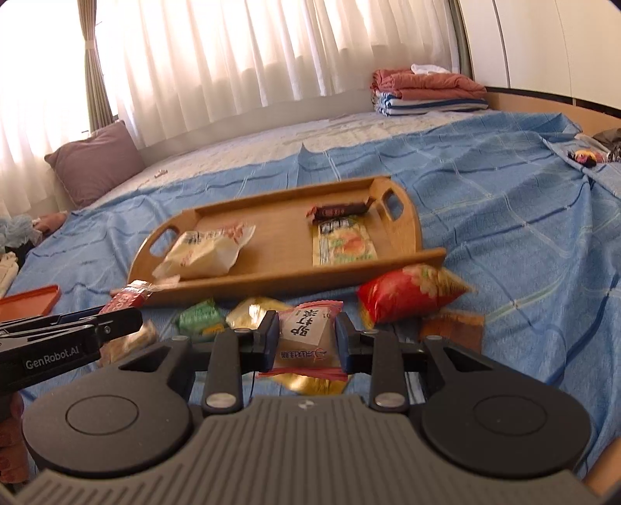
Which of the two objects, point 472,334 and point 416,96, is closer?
point 472,334

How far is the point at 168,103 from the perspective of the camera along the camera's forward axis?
4.941ft

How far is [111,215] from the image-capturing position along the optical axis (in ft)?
2.274

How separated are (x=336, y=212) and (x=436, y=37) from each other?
1729 mm

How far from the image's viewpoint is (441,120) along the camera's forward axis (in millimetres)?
980

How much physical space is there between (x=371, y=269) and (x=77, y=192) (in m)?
1.570

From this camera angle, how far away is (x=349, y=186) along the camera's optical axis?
1.536 feet

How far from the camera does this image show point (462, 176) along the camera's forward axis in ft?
1.449

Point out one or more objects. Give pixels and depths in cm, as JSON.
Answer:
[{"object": "pink-edged snack packet", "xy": [308, 336], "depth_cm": 12.7}, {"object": "gold packet", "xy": [252, 312], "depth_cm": 25.2}, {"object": "pillow", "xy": [92, 163], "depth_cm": 121.1}, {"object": "red bag", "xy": [411, 297], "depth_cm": 19.8}, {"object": "green packet", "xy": [200, 317], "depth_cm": 24.1}, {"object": "tray", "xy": [271, 285], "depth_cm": 26.6}]

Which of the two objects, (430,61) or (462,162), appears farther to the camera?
(430,61)

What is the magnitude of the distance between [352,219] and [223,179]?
0.450m

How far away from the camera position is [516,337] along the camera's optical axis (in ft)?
0.546

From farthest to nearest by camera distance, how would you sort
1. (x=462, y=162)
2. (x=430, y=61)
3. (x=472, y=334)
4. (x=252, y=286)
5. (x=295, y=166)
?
1. (x=430, y=61)
2. (x=295, y=166)
3. (x=462, y=162)
4. (x=252, y=286)
5. (x=472, y=334)

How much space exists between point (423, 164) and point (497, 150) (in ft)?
0.641

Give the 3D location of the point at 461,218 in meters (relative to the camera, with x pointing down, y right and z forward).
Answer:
(-0.038, 0.197, 0.333)

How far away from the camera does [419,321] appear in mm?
208

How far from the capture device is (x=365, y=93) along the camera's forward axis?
1.527 metres

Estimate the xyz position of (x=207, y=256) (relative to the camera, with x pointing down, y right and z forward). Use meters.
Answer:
(0.010, -0.109, 0.303)
